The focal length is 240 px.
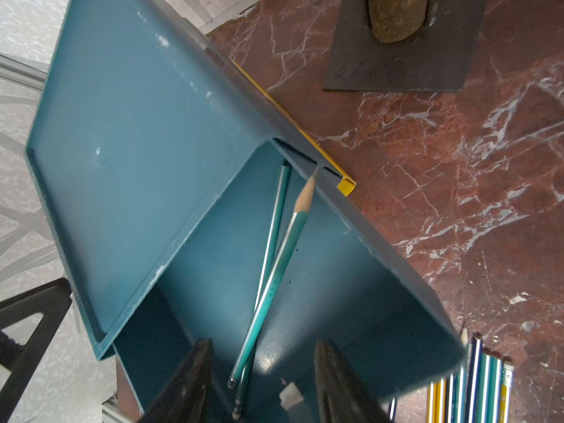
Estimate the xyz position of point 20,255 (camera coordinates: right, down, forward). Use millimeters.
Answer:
(-549, 87, 453)

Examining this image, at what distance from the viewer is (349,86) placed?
0.298m

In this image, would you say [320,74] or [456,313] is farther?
[320,74]

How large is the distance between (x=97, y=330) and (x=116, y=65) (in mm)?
167

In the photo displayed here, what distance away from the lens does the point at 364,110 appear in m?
0.294

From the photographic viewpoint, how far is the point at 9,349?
190 mm

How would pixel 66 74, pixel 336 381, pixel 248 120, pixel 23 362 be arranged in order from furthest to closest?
1. pixel 66 74
2. pixel 23 362
3. pixel 248 120
4. pixel 336 381

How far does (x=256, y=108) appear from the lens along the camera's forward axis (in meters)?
0.106

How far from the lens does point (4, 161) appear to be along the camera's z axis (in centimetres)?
44.1

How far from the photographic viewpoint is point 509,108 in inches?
9.44

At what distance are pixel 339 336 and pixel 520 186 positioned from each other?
22.1cm

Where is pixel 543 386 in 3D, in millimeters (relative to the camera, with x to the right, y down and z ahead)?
(232, 146, 231)

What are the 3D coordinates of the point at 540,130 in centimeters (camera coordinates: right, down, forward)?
(22.9, -6.7, 23.1)

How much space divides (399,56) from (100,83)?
29.0cm

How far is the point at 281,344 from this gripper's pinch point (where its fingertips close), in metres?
0.086

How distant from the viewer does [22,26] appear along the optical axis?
1.255 feet

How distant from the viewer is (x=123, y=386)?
524 millimetres

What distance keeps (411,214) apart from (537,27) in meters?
0.182

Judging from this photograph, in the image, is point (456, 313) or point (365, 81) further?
point (365, 81)

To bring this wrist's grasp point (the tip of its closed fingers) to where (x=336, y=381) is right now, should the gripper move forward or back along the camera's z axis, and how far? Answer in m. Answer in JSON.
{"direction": "back", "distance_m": 0.023}

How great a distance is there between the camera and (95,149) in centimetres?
15.8

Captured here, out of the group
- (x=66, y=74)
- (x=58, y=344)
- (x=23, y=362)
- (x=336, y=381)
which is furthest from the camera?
(x=58, y=344)

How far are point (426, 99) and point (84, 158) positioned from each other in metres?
0.325

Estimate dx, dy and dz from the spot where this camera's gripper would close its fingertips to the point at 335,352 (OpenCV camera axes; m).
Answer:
(0.025, -0.006, -0.011)

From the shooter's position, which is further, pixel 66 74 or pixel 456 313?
pixel 456 313

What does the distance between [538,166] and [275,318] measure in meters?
0.264

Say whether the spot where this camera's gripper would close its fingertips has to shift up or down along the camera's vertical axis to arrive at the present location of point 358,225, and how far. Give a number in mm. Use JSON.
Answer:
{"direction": "up", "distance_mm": 46}
